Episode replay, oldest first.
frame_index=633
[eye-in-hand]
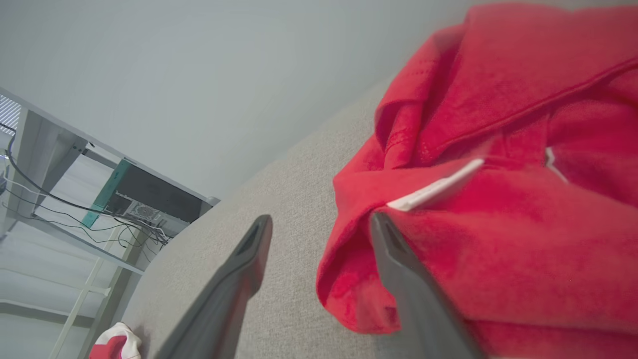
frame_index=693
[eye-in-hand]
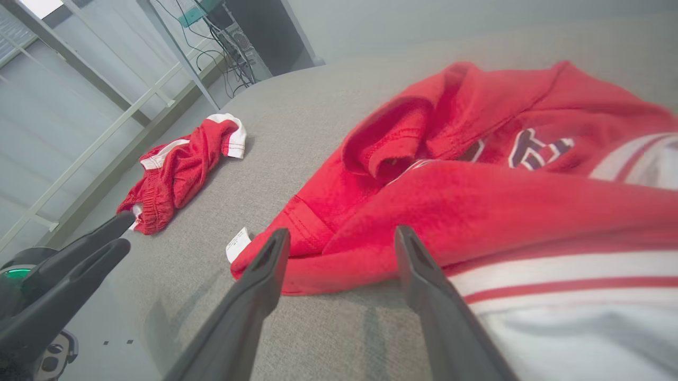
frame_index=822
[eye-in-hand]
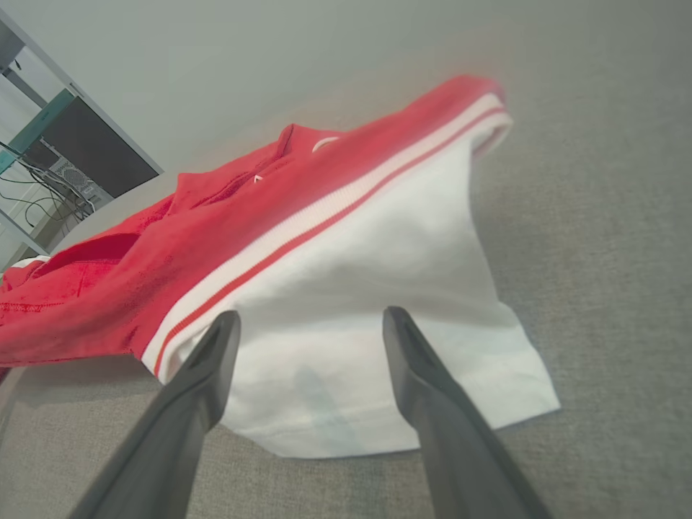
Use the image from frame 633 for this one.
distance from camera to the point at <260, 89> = 53.2 cm
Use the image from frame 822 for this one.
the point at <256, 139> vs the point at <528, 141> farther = the point at <256, 139>
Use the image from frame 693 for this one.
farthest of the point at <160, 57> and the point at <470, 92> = the point at <160, 57>
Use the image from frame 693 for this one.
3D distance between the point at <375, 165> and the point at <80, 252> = 20.7 cm
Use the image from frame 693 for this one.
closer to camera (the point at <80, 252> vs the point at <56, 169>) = the point at <80, 252>
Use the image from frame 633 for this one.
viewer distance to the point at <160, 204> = 106.4 cm
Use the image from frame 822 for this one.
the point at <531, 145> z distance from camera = 18.6 cm
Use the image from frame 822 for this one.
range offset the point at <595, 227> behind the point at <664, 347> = 3.1 cm
